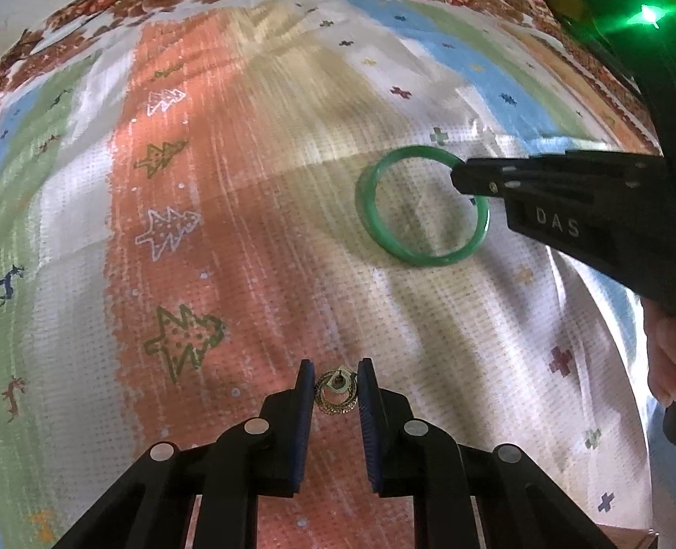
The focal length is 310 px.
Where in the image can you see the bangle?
(375, 222)

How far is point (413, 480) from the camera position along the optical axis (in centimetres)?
6.1

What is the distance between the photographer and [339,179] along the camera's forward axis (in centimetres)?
17.7

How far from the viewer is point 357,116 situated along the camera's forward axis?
0.203m

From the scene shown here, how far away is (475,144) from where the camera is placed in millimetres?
206

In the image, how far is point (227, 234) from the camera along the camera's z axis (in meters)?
0.157

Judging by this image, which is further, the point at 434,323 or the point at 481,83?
the point at 481,83

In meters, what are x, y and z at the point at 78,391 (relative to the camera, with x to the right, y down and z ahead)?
(-0.136, 0.058, 0.109)

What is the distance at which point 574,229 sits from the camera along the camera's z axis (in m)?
0.072

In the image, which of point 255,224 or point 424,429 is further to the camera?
point 255,224

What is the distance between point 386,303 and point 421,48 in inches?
12.16

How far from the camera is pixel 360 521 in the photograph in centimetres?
10.5

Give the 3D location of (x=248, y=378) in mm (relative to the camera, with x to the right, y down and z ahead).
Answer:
(-40, 46, 128)

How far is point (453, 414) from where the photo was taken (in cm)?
12.9

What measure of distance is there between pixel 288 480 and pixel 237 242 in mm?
123

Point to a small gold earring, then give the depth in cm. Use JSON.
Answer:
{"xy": [336, 399], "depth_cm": 12.2}

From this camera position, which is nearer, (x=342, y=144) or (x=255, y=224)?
(x=255, y=224)

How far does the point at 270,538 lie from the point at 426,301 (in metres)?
0.138

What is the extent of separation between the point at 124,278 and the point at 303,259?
0.101 m
